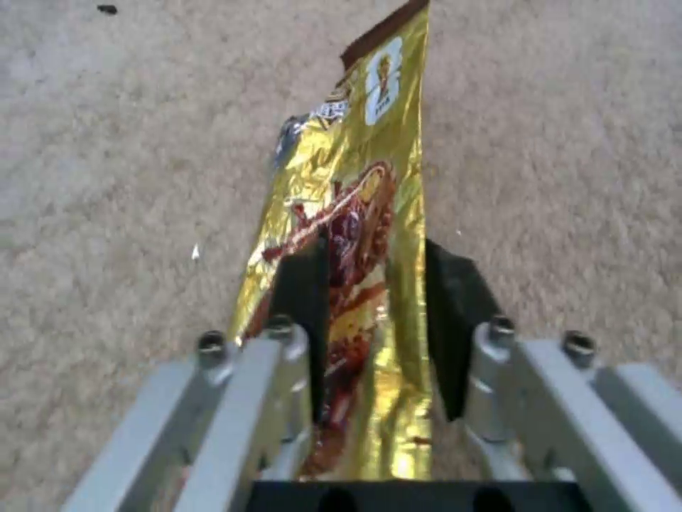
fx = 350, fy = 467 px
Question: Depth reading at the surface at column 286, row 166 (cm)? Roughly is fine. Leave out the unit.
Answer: 16

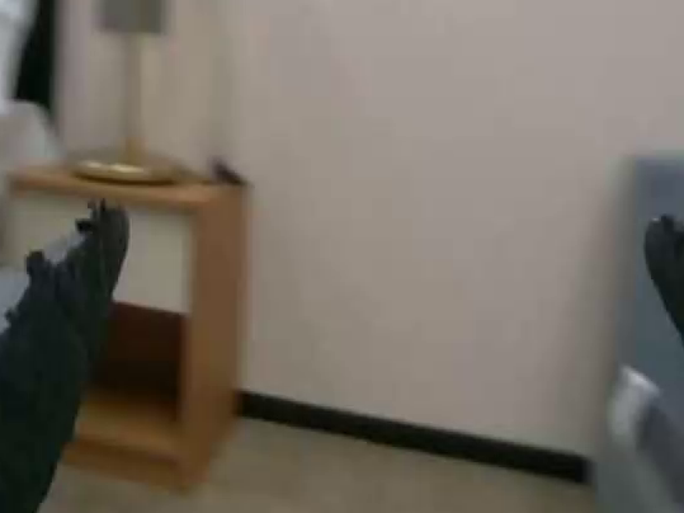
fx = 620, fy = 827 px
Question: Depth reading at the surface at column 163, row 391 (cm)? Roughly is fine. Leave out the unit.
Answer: 140

